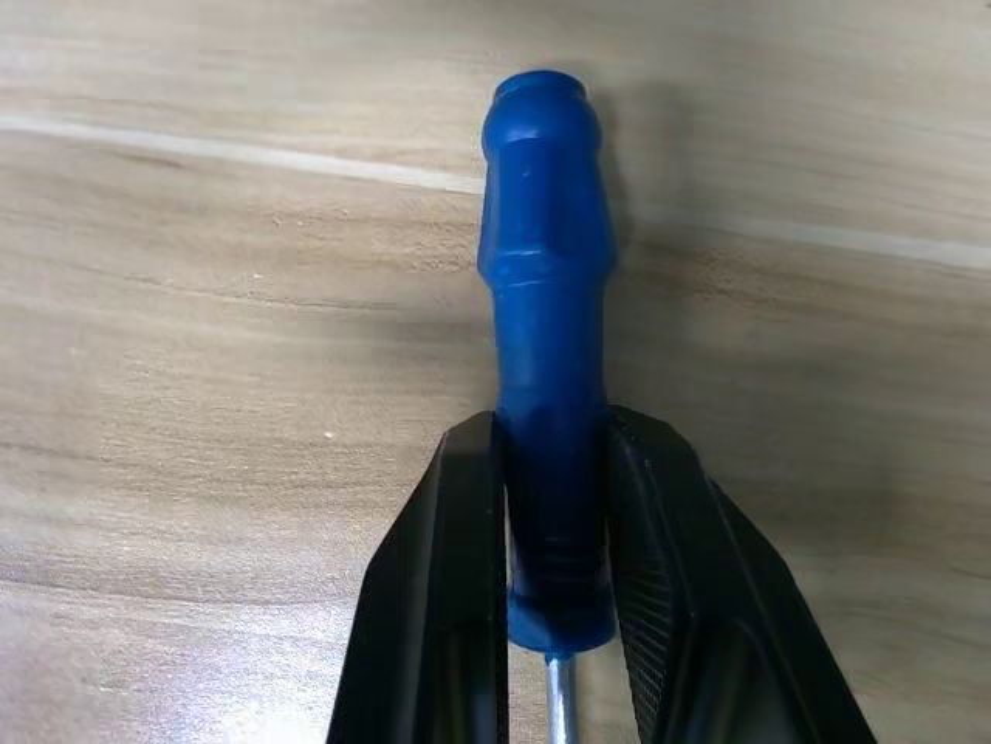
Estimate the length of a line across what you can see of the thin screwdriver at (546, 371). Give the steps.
Physical size ≈ 9.0 cm
Edges: (546, 72), (546, 656)
Size in pixels = 656 − 72 = 584 px
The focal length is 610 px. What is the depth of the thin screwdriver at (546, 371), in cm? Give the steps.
Distance = focal length × physical size / size in pixels = 610 × 9.0 / 584 = 9.4 cm
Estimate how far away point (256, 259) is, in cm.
11.4
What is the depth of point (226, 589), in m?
0.106
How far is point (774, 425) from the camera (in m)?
0.110
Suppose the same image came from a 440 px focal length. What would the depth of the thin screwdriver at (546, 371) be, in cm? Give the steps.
Distance = focal length × physical size / size in pixels = 440 × 9.0 / 584 = 6.8 cm
